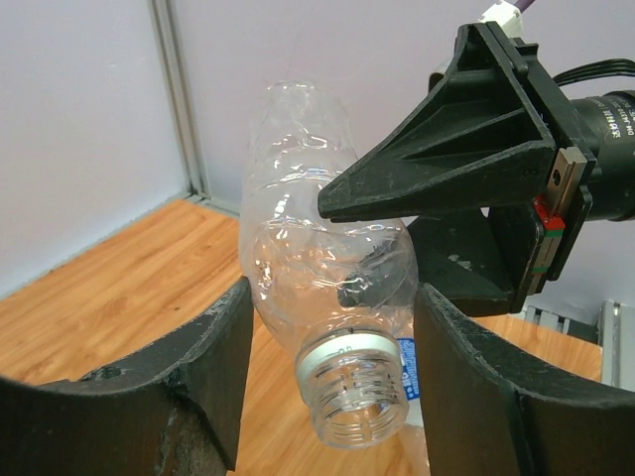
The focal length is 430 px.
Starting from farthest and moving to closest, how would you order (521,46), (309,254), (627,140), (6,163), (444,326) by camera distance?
1. (6,163)
2. (521,46)
3. (627,140)
4. (309,254)
5. (444,326)

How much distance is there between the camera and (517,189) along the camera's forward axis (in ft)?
0.466

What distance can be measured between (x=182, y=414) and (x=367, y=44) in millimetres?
569

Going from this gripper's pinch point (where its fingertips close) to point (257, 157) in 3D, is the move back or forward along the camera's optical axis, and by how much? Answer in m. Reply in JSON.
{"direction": "forward", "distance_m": 0.038}

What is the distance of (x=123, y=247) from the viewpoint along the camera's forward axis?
0.677 metres

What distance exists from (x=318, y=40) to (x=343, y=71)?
53mm

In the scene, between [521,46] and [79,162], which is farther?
[79,162]

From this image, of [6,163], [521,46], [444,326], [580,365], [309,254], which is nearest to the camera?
[444,326]

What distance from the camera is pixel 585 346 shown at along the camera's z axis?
1.621 ft

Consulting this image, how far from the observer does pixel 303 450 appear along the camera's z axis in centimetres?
40.4

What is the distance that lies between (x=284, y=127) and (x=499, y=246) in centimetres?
11.4

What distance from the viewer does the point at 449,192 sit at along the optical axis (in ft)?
0.470

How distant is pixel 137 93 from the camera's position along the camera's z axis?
27.55 inches

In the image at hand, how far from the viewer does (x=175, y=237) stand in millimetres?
695

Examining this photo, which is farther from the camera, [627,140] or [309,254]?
[627,140]

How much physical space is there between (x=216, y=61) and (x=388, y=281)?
65.3 cm

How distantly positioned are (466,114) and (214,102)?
2.103ft

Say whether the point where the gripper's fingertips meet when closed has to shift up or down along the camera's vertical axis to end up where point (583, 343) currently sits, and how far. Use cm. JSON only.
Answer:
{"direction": "down", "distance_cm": 10.9}

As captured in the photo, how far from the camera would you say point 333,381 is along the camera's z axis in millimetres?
118

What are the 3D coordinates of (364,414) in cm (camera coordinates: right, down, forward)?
(1.3, 4.8, 11.5)

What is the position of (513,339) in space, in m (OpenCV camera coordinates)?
(0.239, 0.124, 0.507)

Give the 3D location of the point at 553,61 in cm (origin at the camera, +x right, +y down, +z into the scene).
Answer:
(25.9, -19.3, 45.5)

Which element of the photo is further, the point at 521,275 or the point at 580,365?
the point at 580,365

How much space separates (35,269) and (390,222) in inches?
25.46

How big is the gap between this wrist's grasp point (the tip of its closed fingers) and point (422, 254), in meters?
0.068

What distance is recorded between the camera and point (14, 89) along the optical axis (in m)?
0.551

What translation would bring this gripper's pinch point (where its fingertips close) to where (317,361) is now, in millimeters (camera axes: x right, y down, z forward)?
(-7, 16, -28)
